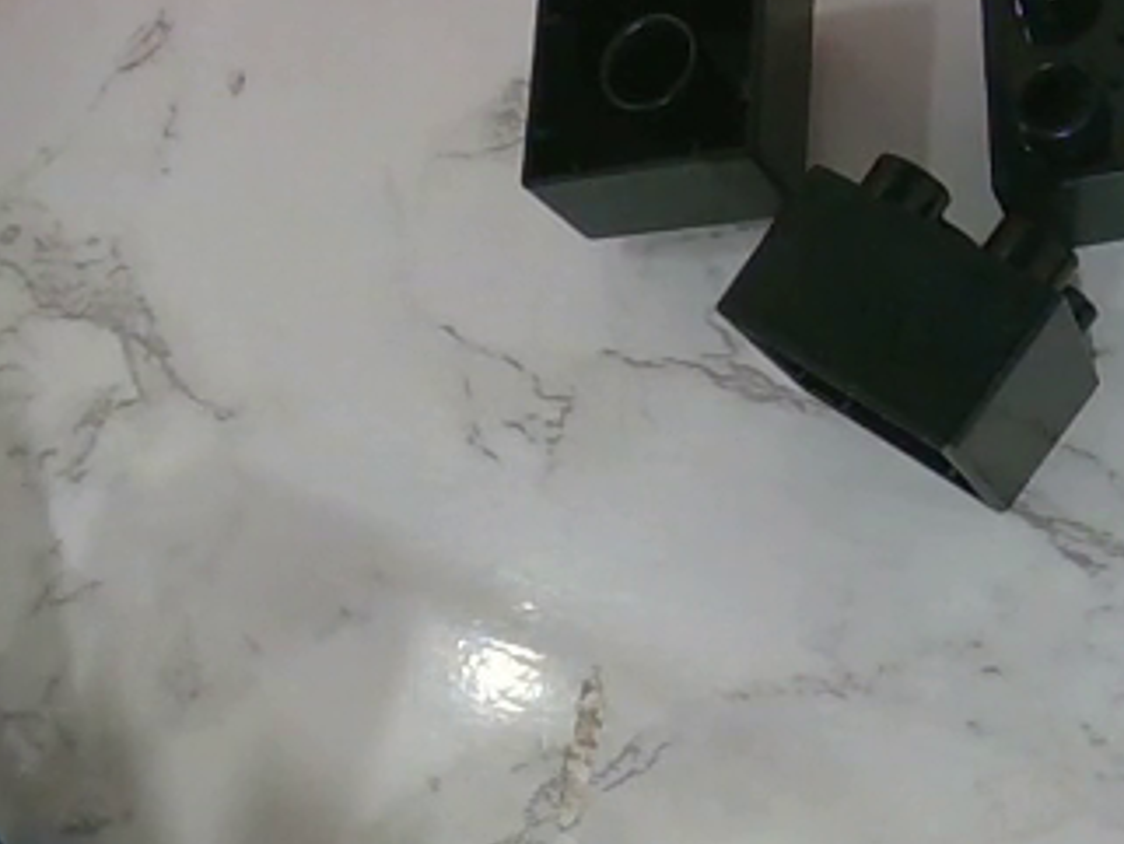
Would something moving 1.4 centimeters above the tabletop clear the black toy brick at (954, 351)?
No.
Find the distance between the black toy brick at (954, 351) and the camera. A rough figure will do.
14 centimeters.
